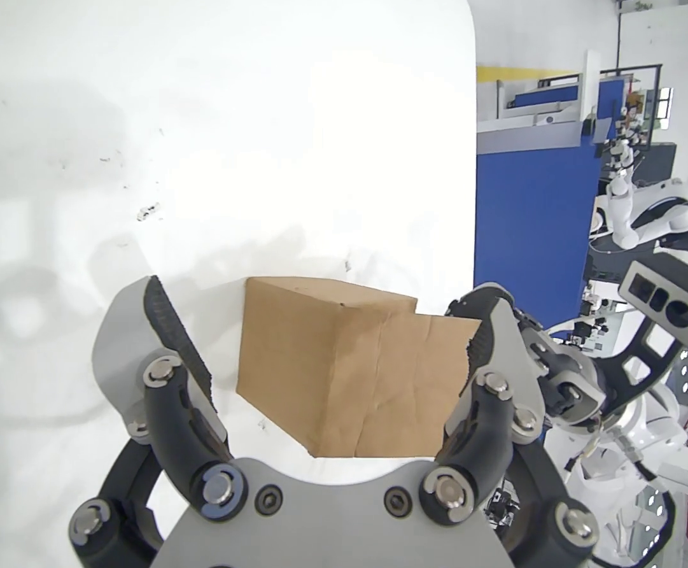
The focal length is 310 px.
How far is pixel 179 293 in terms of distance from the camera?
163 millimetres

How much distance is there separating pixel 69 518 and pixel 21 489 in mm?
31

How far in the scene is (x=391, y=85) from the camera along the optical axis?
0.270 metres

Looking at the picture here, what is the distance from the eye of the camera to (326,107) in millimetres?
219

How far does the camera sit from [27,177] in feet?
0.356

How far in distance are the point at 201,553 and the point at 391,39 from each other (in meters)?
0.339

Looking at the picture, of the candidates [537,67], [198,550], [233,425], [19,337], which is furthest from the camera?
[537,67]

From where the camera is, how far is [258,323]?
182mm

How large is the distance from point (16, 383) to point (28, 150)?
0.097 metres

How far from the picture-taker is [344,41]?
22.1 centimetres

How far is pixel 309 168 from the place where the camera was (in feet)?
0.712

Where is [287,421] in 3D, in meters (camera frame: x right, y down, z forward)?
(-0.030, 0.075, 0.162)

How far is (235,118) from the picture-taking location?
0.559 ft

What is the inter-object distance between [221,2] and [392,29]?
0.540ft

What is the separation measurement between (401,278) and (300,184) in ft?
0.563

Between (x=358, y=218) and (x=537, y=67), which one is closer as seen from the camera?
(x=358, y=218)

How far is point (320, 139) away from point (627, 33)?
7.533 m

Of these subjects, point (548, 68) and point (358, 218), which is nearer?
point (358, 218)

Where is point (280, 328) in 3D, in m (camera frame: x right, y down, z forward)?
(-0.035, 0.024, 0.166)

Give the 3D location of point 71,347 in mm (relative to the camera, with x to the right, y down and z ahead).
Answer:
(-125, 29, 129)

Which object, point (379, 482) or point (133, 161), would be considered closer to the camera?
point (379, 482)

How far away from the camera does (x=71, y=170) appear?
119 millimetres

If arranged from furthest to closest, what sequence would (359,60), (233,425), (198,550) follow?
(359,60)
(233,425)
(198,550)
